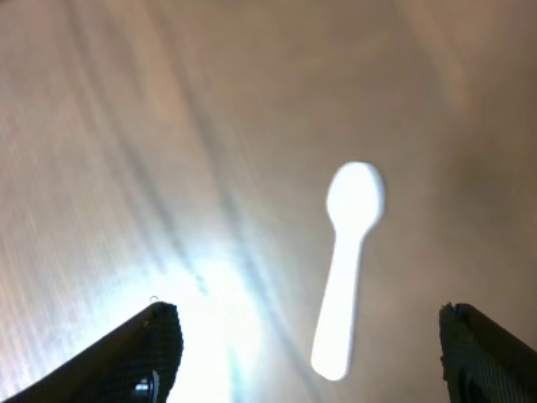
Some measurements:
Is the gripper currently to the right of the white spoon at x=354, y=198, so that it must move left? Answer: no
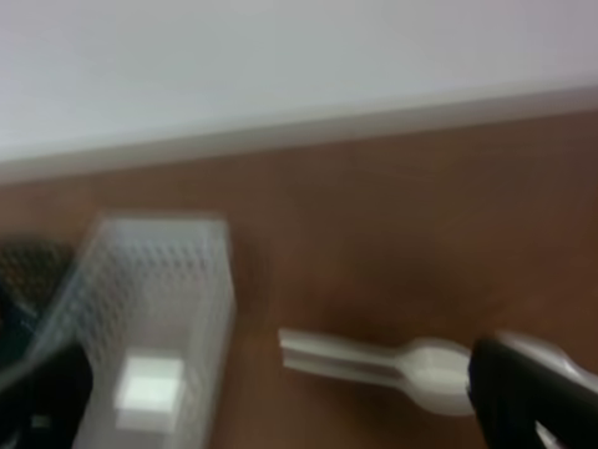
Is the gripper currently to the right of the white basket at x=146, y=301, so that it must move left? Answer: yes
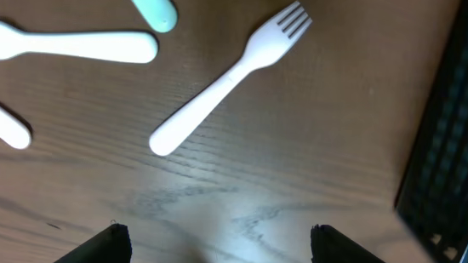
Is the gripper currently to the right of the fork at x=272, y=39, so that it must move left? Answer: no
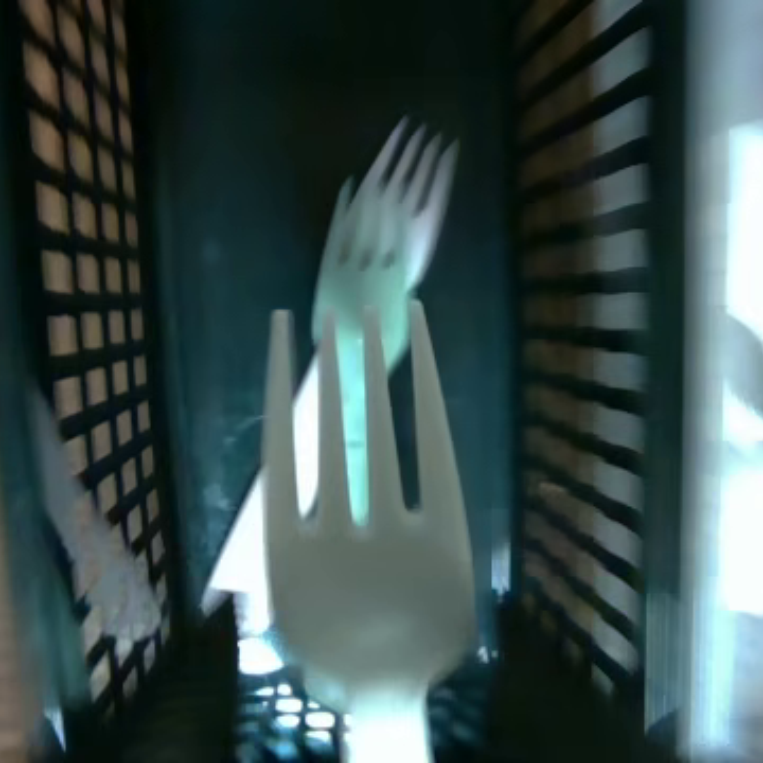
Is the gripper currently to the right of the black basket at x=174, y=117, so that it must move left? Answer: yes
